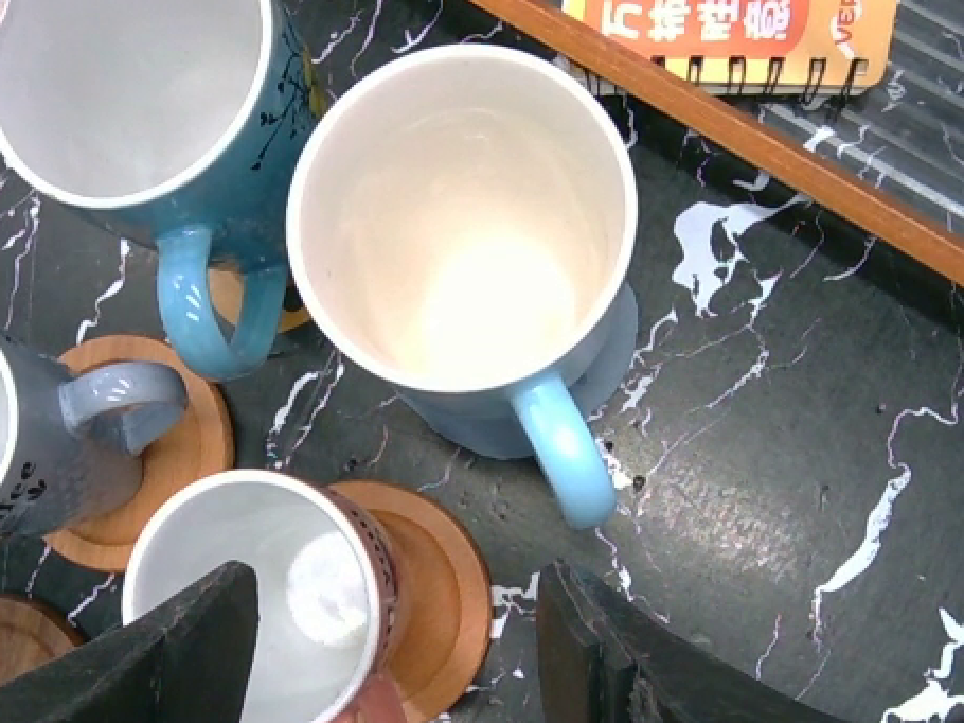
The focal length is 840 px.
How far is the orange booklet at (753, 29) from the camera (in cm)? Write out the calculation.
Physical size: about 9.1 cm
Opposite edges: (600, 29), (890, 29)
Apparent size = 890 - 600 = 290 px
Distance = focal length * physical size / apparent size = 840 * 9.1 / 290 = 26.4 cm
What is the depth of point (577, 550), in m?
0.286
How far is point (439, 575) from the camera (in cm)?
28.7
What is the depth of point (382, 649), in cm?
21.0
